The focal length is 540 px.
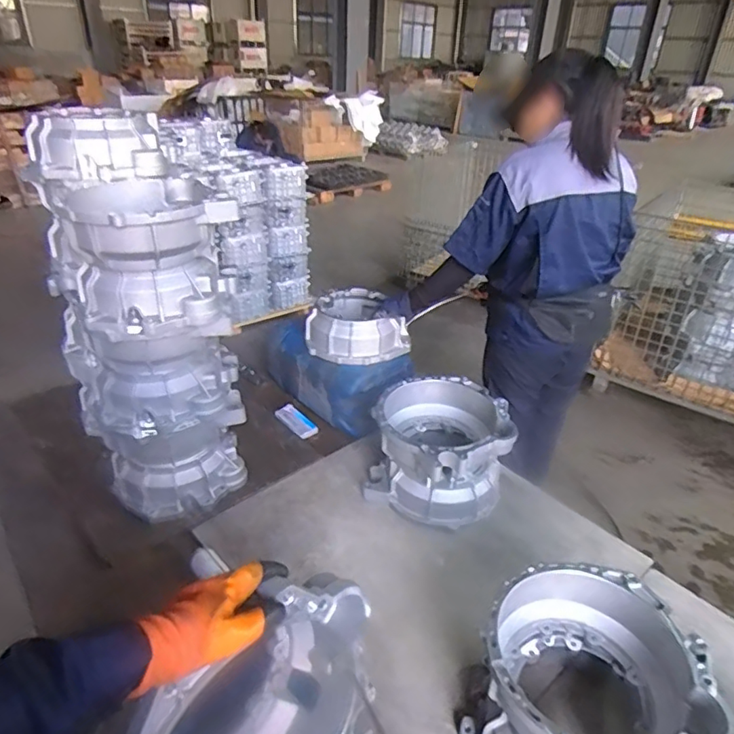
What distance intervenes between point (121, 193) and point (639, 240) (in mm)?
2111

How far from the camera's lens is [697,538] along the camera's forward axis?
6.012 ft

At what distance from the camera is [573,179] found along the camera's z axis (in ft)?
4.017

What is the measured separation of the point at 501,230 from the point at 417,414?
0.530 metres

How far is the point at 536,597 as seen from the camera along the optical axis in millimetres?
950

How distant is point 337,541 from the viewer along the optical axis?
4.251 feet

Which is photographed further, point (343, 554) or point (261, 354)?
point (261, 354)

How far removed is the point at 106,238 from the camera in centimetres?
108.1

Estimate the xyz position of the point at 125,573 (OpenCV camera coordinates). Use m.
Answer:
(-0.579, 0.495, 1.284)

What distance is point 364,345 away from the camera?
158.8 cm

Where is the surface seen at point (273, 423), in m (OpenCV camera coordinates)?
(-0.299, 0.180, 1.707)

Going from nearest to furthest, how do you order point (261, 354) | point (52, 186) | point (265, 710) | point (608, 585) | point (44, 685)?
1. point (44, 685)
2. point (265, 710)
3. point (608, 585)
4. point (52, 186)
5. point (261, 354)

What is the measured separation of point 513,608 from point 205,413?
800 millimetres

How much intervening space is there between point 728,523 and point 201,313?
6.260 feet

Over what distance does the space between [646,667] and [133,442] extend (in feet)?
3.712

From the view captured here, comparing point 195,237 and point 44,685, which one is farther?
point 195,237

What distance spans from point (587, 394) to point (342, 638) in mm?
2201

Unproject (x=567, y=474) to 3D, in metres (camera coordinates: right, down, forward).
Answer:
(0.742, 0.398, 1.985)

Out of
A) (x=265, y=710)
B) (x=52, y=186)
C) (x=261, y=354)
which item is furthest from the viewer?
(x=261, y=354)

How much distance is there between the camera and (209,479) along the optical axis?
4.547 ft

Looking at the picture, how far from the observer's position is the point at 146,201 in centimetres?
131.5

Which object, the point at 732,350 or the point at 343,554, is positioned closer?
the point at 343,554

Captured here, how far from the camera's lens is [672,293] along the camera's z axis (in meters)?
2.232
